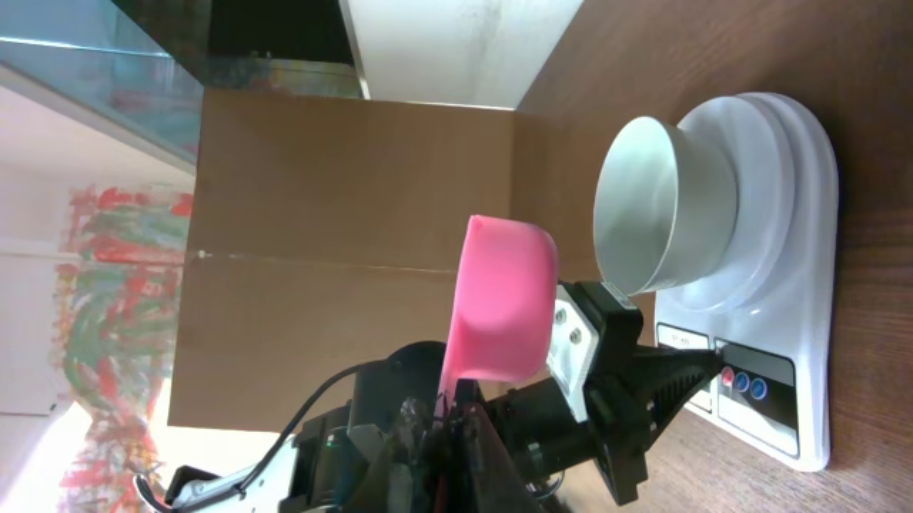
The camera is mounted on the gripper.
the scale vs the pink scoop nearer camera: The pink scoop.
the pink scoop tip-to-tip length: 1.5 in.
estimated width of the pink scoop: 0.9 in.
